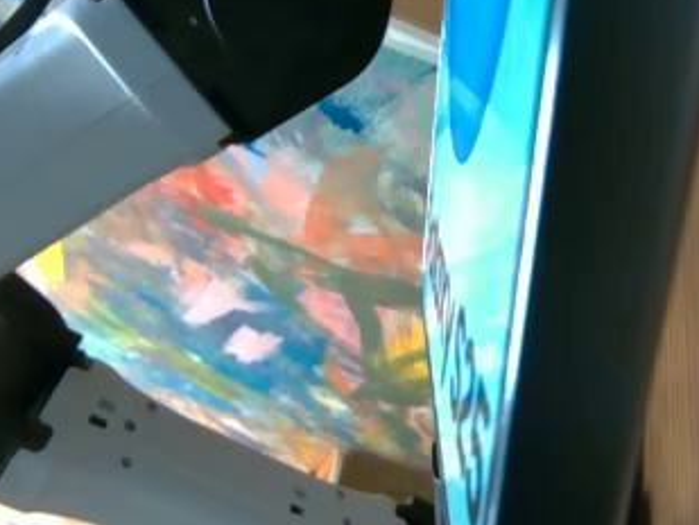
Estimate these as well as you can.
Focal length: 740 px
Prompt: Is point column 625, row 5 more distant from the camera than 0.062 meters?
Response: no

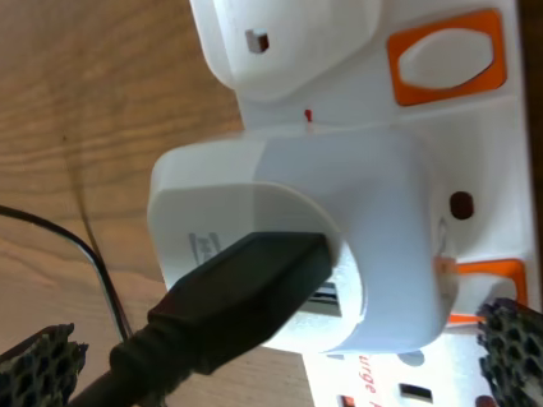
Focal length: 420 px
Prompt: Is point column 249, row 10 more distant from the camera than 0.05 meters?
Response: yes

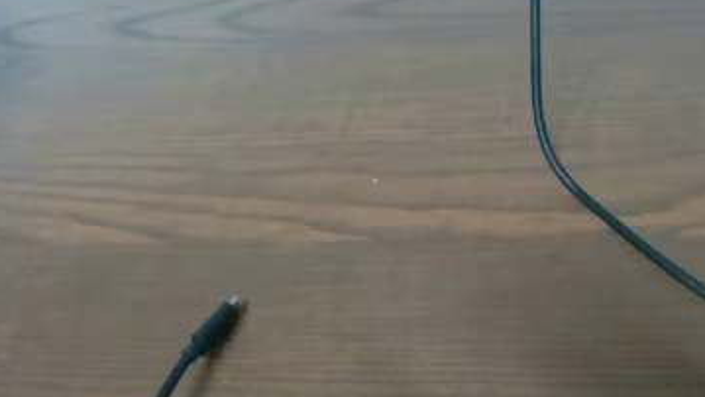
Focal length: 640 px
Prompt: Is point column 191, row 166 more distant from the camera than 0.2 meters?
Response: yes

